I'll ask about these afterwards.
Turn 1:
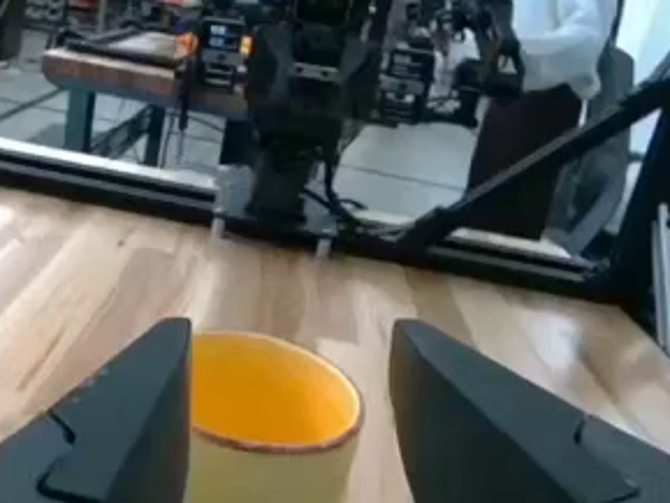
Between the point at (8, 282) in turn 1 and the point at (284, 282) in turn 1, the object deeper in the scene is the point at (284, 282) in turn 1.
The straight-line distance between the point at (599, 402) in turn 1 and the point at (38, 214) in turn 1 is 517 mm.
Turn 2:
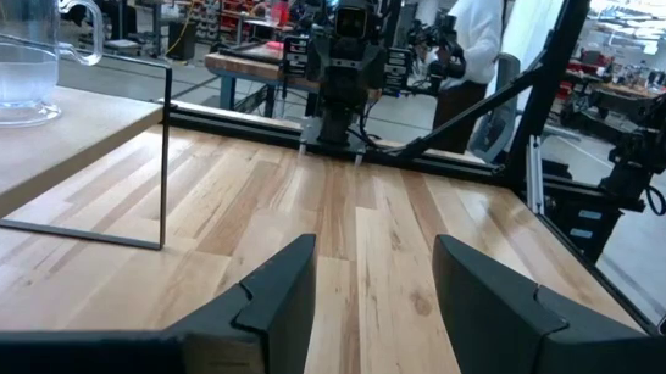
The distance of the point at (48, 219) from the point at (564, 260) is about 644 mm.
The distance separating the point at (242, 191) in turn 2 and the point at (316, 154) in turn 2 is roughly 234 mm.
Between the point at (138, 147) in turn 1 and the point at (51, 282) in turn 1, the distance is 1821 mm.
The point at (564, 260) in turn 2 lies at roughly 549 mm from the camera.
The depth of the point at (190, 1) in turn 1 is 2337 mm.
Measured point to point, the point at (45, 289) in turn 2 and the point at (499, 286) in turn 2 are 382 mm apart.
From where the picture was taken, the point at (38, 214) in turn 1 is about 698 mm away.
